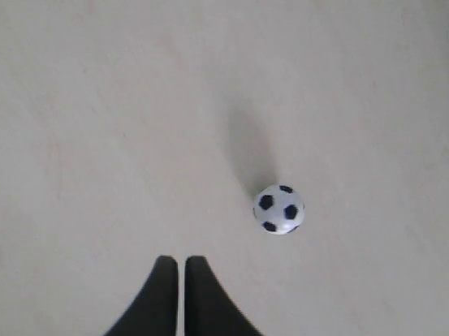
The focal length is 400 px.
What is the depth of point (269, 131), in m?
0.29
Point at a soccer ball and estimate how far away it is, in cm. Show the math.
Pixel: (278, 208)
Endpoints: (253, 209), (304, 209)
Size in the image = 304 - 253 = 51 px
Real size ≈ 3.5 cm
Depth = focal length * real size / size in the image = 400 * 3.5 / 51 = 27.5 cm
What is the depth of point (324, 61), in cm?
29.1
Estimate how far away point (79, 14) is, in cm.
25.7
